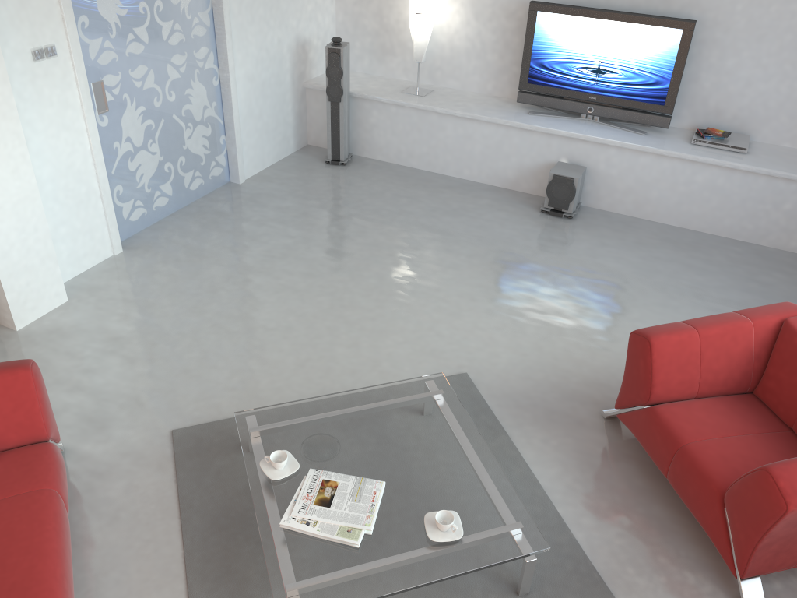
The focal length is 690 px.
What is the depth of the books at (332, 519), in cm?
289.6
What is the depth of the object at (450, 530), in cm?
281.2
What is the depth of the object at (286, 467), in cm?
305.5
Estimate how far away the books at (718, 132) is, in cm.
575.5
